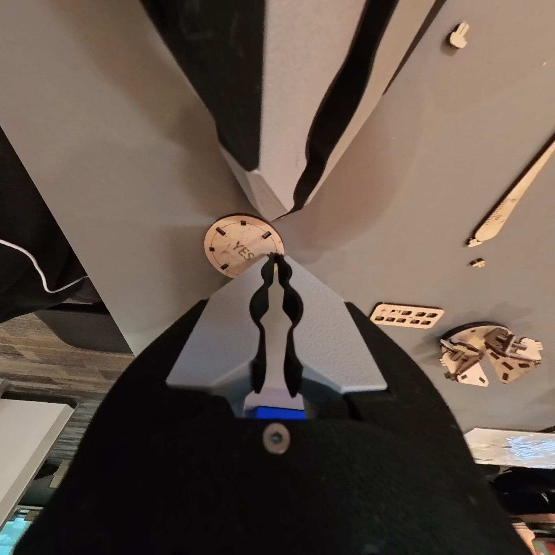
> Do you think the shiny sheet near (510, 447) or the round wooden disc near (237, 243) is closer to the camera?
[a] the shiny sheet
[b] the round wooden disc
b
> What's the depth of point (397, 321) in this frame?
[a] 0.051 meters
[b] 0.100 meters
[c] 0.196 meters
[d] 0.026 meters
c
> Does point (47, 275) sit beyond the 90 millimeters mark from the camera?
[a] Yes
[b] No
a
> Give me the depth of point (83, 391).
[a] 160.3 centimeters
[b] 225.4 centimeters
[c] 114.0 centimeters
b
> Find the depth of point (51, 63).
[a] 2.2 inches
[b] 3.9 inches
b
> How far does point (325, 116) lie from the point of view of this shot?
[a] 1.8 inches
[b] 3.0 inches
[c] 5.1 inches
b
